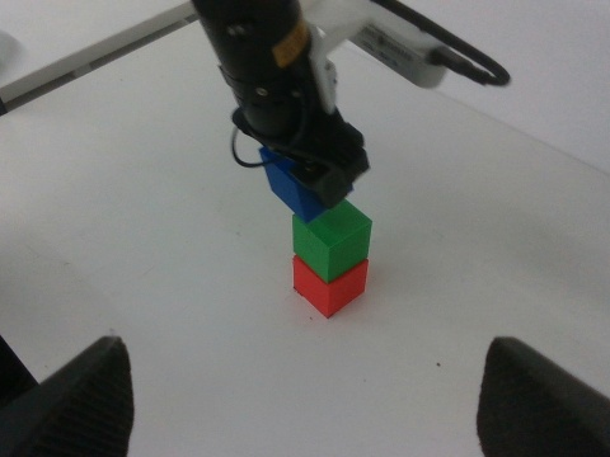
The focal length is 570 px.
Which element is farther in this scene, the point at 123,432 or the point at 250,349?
the point at 250,349

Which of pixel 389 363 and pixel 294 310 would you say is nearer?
pixel 389 363

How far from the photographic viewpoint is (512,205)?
65.2 cm

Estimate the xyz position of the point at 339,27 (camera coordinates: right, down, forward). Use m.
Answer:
(0.021, -0.122, 0.351)

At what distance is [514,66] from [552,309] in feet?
0.945

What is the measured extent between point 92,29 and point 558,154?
2.252 feet

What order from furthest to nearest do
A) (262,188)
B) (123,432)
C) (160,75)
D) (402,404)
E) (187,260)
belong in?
(160,75) → (262,188) → (187,260) → (402,404) → (123,432)

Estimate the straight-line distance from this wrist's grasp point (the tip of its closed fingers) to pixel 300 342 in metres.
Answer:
0.422

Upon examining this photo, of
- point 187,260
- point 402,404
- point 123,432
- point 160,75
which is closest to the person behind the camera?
point 123,432

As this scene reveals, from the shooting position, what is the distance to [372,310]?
55.8 cm

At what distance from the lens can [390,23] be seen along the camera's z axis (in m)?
0.366

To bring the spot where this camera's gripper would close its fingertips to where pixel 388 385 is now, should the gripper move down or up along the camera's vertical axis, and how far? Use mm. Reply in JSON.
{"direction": "down", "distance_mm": 106}

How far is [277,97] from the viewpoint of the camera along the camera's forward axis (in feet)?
1.135

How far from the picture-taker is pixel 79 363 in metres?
0.098

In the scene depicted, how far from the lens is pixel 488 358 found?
116 mm

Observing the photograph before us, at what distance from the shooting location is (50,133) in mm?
725

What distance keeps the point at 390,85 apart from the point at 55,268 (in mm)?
487

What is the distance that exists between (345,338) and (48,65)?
0.597 m

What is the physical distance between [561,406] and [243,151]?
2.080ft

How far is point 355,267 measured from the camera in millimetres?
524

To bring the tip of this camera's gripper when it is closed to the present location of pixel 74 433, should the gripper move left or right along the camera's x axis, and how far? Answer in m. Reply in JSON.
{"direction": "left", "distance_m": 0.036}

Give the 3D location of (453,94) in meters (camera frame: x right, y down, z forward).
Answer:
(0.194, -0.176, 0.767)

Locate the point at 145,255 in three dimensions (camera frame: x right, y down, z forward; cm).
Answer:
(-16.8, 2.9, 59.9)

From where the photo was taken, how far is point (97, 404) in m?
0.095

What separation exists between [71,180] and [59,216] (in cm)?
5.6

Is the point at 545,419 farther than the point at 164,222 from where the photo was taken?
No

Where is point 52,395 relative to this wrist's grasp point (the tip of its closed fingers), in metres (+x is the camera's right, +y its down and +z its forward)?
(-0.039, -0.006, -0.032)
